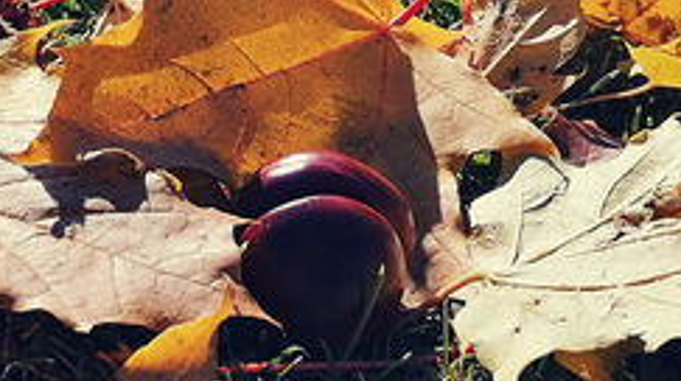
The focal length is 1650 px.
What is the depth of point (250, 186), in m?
0.32
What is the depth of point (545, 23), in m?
0.35
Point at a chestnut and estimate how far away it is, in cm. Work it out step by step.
Position in the image: (329, 183)
Opposite edges: (253, 177), (407, 203)
Size in pixels = √((407 - 253)² + (203 - 177)²) = 156 px
Physical size ≈ 2.9 cm
Distance = focal length · physical size / size in pixels = 1650 · 2.9 / 156 = 30.7 cm
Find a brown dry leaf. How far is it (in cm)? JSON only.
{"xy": [250, 26], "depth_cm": 31.4}
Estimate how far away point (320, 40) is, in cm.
32.1
